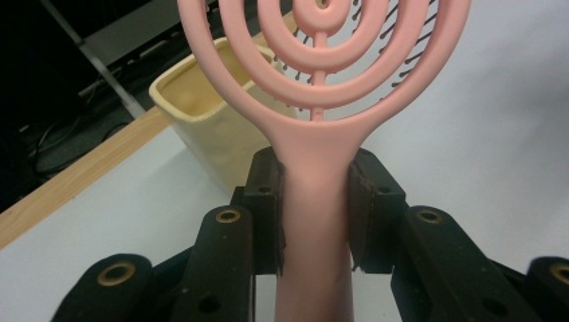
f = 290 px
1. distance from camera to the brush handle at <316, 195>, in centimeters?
Approximately 7.9 cm
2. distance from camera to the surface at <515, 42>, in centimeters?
Approximately 31.1 cm
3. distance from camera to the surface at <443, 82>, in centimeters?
Approximately 30.1 cm
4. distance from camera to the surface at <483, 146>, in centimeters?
Approximately 24.5 cm
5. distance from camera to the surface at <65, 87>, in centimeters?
Approximately 132.6 cm
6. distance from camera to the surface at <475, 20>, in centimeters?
Approximately 34.9 cm
